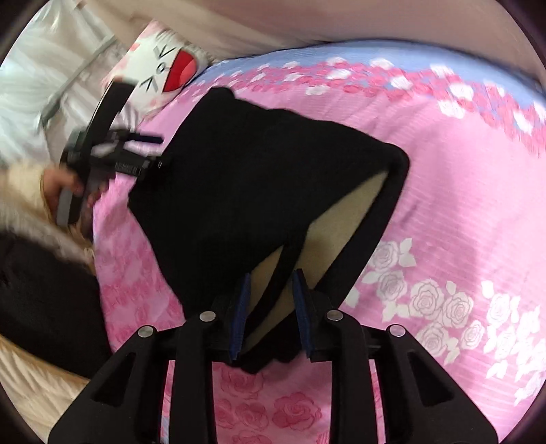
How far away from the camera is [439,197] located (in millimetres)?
131

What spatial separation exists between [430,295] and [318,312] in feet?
0.31

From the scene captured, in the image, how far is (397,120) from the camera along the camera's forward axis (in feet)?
0.60

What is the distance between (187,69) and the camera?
0.57 meters

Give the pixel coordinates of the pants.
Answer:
(256, 191)

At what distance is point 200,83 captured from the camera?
1.872 ft

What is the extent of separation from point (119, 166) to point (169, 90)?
0.65 m

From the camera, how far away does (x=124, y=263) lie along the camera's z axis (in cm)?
25.5

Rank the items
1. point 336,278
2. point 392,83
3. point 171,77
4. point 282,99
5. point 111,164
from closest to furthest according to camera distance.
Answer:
1. point 336,278
2. point 111,164
3. point 392,83
4. point 282,99
5. point 171,77

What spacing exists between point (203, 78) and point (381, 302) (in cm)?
81.5

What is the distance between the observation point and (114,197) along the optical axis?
39.0cm

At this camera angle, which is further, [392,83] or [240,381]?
[392,83]

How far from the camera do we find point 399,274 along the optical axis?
0.414ft

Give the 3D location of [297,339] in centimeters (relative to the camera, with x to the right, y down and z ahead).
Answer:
(1.7, 7.9, 12.7)

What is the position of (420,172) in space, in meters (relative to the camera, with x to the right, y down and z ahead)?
(0.130, -0.044, 0.146)

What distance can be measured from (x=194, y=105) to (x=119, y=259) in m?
0.42

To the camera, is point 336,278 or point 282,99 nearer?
point 336,278

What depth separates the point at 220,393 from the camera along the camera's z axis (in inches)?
5.17
